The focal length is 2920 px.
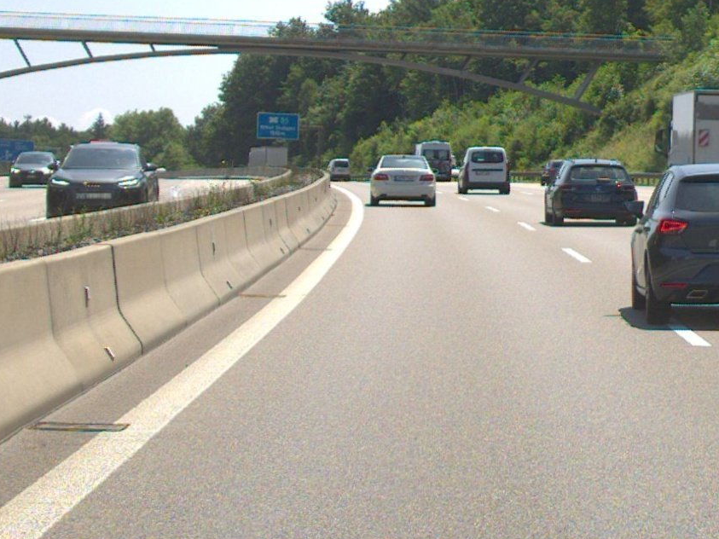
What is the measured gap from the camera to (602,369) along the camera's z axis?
20.4 m

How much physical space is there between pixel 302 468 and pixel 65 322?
403 centimetres

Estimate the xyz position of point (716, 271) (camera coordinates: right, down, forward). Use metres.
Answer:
(2.93, 0.02, 23.95)

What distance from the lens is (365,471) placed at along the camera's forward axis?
1392cm

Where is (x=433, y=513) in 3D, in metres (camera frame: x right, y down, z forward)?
(0.31, 1.02, 12.29)

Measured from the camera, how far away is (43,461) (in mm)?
14192

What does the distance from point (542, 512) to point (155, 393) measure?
6.17 m

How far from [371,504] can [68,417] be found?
4261 mm

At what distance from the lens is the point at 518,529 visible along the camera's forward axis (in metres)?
11.8

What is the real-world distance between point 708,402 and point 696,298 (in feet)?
20.0

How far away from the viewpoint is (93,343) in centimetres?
1863

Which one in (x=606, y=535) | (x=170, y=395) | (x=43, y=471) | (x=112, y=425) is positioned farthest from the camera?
(x=170, y=395)

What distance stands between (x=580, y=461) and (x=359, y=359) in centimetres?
680

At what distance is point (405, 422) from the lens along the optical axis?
16.3 m

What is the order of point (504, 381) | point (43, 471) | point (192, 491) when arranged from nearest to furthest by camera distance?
point (192, 491) → point (43, 471) → point (504, 381)

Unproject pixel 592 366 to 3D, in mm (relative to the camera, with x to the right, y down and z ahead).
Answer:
(1670, 691, 20919)

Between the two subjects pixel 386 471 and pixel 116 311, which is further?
pixel 116 311

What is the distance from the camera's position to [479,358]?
2135 cm

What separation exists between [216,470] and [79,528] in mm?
2217

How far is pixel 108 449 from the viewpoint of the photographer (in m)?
14.8

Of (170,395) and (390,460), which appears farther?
(170,395)

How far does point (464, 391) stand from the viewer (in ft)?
60.9

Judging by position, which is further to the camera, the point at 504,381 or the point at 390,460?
the point at 504,381
